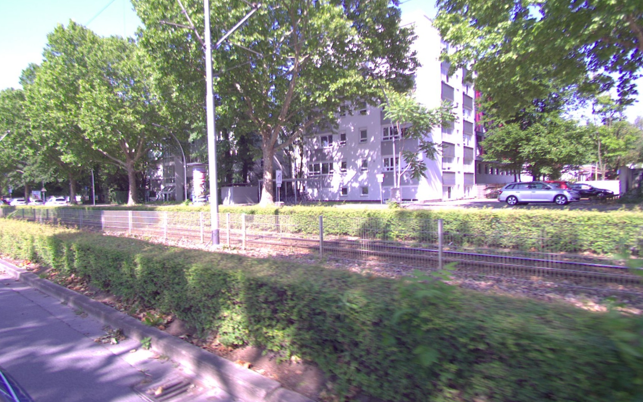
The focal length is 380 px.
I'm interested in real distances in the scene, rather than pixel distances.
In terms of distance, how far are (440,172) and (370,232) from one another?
93.8 ft

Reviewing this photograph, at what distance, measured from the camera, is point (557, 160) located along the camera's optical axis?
36.8 metres

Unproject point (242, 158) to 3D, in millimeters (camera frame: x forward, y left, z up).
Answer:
(39026, 8352, 4344)

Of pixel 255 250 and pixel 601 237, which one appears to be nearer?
pixel 601 237

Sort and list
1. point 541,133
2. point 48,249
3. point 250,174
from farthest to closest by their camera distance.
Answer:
1. point 250,174
2. point 541,133
3. point 48,249

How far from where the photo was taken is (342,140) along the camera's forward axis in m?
41.1

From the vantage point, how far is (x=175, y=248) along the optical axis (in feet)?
34.3

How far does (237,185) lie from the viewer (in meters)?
43.9

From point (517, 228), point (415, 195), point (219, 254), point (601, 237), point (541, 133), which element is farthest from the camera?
point (541, 133)

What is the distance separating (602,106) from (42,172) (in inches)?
3379

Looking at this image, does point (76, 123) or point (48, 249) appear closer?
point (48, 249)

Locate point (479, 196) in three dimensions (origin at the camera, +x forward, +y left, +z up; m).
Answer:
(45.43, -18.68, 0.53)

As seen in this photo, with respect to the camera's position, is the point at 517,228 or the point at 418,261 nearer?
the point at 418,261

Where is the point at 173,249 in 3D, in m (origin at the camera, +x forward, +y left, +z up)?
(10.35, 4.16, -1.32)

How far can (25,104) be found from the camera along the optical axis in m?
40.6

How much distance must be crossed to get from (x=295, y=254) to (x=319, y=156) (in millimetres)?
32759

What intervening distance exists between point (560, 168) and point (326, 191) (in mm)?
26837

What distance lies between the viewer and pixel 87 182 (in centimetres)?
6793

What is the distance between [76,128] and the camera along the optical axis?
4202 cm

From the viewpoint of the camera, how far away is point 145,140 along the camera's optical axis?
44.6 m

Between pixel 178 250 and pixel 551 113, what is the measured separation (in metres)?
39.3

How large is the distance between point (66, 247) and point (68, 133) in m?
45.7

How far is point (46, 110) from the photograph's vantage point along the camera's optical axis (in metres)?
40.9
